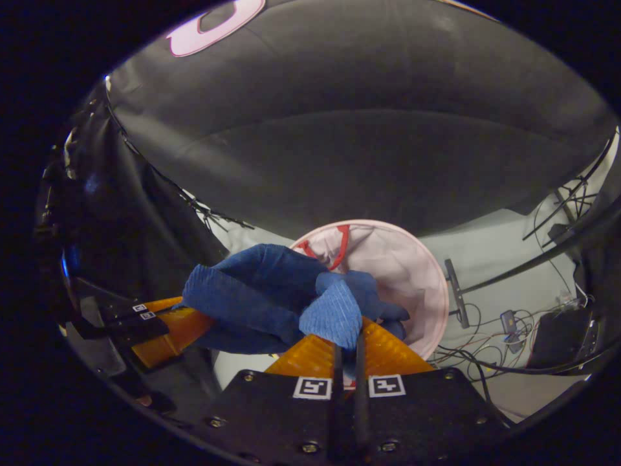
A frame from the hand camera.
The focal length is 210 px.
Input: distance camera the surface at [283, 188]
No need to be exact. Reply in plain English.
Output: It's roughly 61 cm from the lens.
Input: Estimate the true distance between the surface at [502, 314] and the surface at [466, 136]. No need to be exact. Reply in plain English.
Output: Straight line: 80 cm.
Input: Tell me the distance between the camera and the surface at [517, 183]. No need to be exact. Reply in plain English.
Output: I'd estimate 33 cm.
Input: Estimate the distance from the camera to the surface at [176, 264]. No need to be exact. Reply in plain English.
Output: I'd say 88 cm.
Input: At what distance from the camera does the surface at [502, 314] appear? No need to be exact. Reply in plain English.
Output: Looks like 50 cm.
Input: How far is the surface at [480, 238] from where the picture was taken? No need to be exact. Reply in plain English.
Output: Roughly 70 cm from the viewpoint.
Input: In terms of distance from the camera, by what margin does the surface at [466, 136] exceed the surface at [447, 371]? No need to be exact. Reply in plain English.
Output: Approximately 23 cm.
